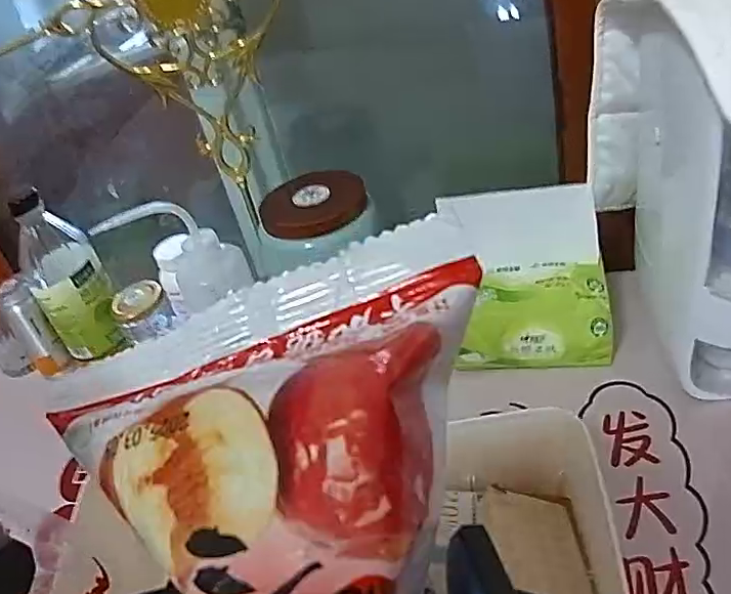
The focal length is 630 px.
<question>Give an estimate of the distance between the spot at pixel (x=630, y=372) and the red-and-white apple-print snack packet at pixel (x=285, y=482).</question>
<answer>roughly 42.7 centimeters</answer>
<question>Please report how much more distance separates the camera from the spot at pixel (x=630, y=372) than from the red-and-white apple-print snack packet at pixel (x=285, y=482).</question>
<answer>roughly 36.7 centimeters</answer>
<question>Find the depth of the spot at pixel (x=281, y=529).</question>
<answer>roughly 8.3 centimeters</answer>
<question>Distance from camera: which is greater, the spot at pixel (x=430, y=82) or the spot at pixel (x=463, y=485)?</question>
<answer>the spot at pixel (x=430, y=82)</answer>
